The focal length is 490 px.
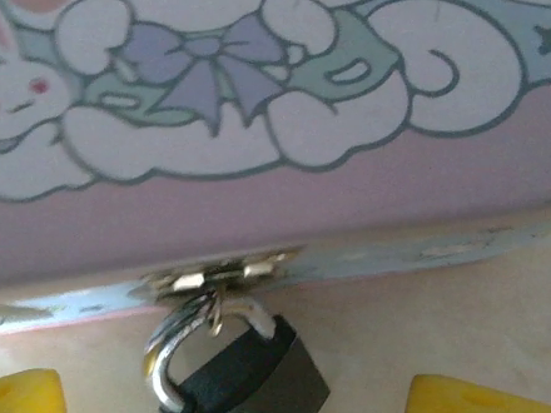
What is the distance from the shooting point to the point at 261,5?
2.61 inches

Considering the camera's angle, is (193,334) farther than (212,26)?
Yes

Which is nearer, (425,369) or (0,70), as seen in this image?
(0,70)

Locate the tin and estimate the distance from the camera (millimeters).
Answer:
[216, 65], 63 millimeters

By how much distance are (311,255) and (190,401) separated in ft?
0.14

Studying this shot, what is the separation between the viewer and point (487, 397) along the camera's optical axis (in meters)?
0.08

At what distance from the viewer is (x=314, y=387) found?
0.350ft

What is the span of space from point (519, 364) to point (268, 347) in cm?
7.3

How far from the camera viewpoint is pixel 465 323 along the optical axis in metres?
0.13

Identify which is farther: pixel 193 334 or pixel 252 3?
pixel 193 334

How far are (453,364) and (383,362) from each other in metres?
0.02

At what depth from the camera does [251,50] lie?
0.211 ft

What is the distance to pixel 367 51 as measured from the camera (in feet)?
0.22

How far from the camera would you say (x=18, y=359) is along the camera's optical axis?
0.12 metres

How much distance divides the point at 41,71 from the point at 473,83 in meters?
0.06

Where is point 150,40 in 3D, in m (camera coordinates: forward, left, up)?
(0.063, 0.016, 0.021)

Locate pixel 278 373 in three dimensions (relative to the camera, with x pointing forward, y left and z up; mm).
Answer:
(97, -1, -33)

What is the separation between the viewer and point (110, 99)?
0.194ft
